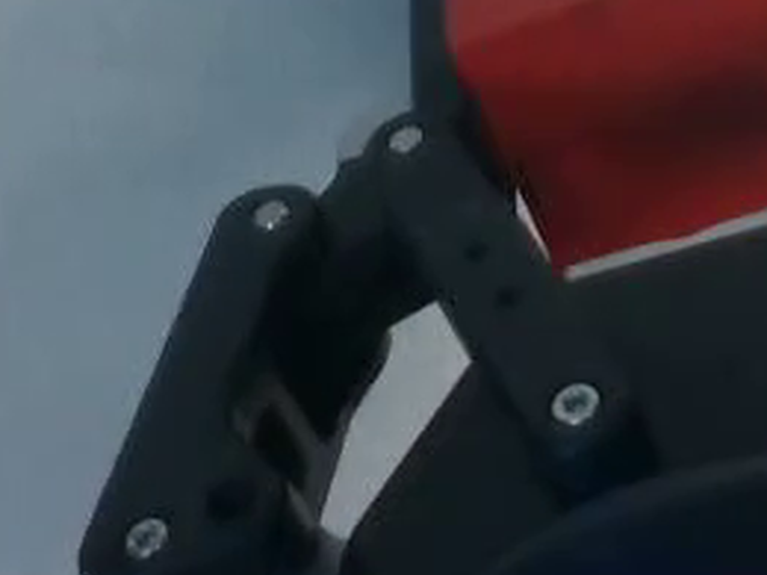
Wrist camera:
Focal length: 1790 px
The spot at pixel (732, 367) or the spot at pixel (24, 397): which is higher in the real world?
The spot at pixel (732, 367).
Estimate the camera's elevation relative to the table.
24.3 cm.
